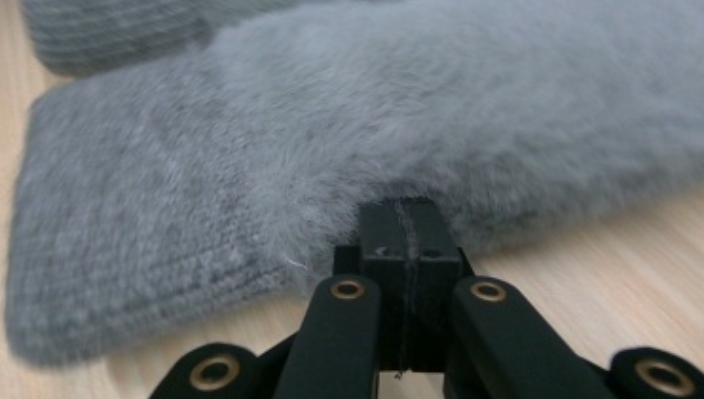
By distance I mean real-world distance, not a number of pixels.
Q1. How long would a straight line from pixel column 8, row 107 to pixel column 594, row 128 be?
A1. Around 0.200 meters

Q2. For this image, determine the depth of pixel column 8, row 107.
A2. Around 0.158 meters

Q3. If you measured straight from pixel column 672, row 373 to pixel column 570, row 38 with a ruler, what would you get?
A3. Around 0.089 meters

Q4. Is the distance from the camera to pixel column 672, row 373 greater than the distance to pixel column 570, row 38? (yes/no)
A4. No

